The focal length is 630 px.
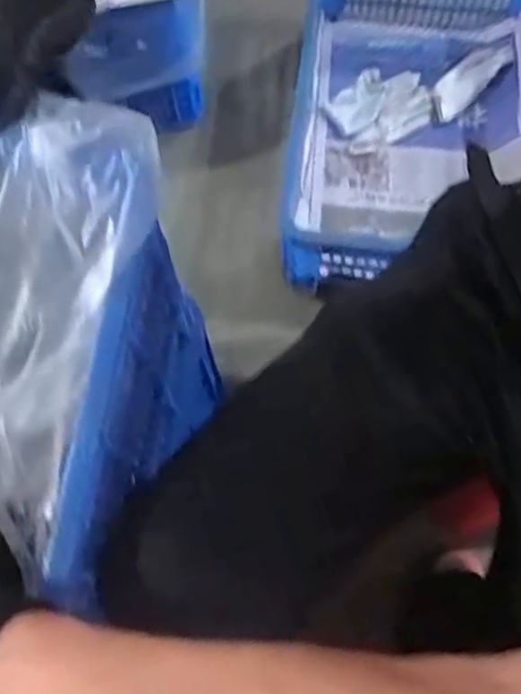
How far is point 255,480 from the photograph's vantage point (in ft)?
1.404

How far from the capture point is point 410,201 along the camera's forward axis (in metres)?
0.996

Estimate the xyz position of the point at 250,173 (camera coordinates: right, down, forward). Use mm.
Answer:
(-17, -295, 1064)

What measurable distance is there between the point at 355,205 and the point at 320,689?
0.846 metres

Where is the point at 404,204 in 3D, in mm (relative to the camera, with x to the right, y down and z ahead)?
(229, -227, 993)

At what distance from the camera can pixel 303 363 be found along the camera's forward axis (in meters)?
0.449

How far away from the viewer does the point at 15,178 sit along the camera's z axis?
42.4 centimetres

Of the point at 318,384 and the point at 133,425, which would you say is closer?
the point at 318,384

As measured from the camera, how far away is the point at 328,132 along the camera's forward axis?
1027 mm

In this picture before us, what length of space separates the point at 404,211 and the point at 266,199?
9.05 inches

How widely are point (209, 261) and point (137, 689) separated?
30.86 inches

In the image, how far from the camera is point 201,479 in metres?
0.426

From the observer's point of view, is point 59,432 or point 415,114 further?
point 415,114

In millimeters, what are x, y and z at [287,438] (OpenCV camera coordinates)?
(19, 62, 438)

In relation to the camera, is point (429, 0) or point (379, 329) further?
point (429, 0)

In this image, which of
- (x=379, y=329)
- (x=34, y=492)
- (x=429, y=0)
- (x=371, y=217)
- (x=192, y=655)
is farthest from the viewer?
(x=429, y=0)

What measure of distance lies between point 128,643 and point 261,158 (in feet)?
3.019

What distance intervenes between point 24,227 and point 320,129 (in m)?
0.695

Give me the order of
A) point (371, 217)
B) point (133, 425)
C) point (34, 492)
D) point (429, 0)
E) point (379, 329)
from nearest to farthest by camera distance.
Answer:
point (34, 492) → point (379, 329) → point (133, 425) → point (371, 217) → point (429, 0)

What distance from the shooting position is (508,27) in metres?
1.085

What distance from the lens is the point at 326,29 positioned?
1.119m

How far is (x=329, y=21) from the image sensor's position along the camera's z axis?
1118mm

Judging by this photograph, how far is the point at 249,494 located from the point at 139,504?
71mm
